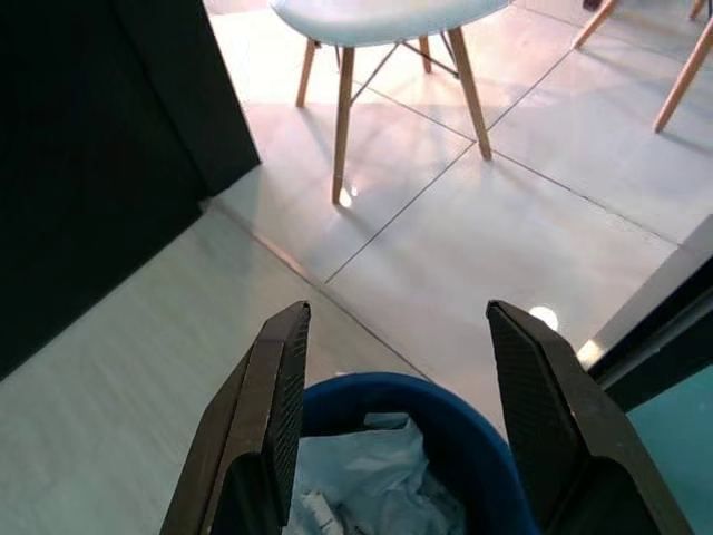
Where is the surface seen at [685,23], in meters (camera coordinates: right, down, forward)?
(0.866, -0.624, 1.201)

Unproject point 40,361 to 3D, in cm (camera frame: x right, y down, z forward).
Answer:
(-57.9, 18.5, 83.0)

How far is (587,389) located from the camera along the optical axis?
76 mm

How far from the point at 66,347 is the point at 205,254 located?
11.84 inches

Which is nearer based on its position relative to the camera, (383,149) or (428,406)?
(428,406)

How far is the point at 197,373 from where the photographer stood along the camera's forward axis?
31.33 inches

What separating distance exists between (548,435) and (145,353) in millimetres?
864

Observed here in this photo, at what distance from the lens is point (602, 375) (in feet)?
1.287

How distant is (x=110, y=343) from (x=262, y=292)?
29.1 cm

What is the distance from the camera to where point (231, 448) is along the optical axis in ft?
0.223

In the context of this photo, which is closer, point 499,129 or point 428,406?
point 428,406

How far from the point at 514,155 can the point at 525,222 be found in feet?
0.609

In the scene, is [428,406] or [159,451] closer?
[428,406]

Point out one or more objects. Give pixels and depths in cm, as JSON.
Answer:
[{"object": "paper", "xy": [379, 479], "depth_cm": 48.2}]

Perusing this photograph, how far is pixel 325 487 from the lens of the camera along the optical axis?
48.5 cm

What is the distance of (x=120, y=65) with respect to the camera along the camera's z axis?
0.727 metres

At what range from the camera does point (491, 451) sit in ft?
1.347

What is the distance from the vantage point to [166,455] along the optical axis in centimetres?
73.1
